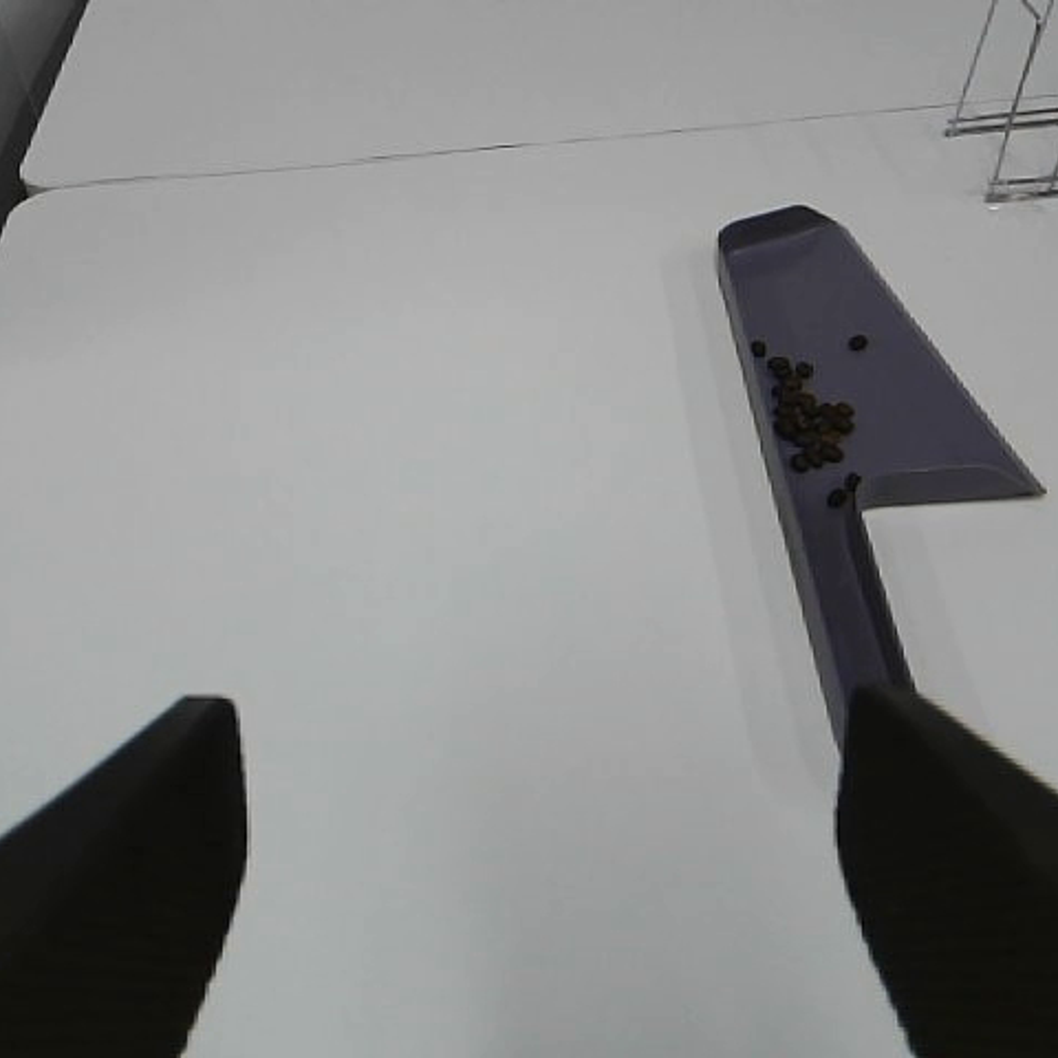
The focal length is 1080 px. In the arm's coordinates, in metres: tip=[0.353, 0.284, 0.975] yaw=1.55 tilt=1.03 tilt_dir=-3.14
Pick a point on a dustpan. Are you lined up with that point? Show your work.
Dustpan: pixel (893, 430)
Where the gripper would land if lowered vertically: below the picture
Error right in the picture ≈ 0.163 m
Error up in the picture ≈ 0.283 m
Picture right, in the arm's axes = (cos(yaw), sin(yaw)) = (cos(1.55), sin(1.55)) = (0.021, 1.000)
Picture up, in the arm's axes = (-sin(yaw), cos(yaw)) = (-1.000, 0.021)
Move = error right × picture right + error up × picture up = 0.163 × (0.021, 1.000) + 0.283 × (-1.000, 0.021) = (-0.280, 0.169) m
Goal = tip + move = (0.353, 0.284) + (-0.280, 0.169) = (0.073, 0.453) m
Length of the move = √((-0.280)² + 0.169²) = 0.327 m
Lined up (within 0.02 m)? 0.327 ≥ 0.02, so no
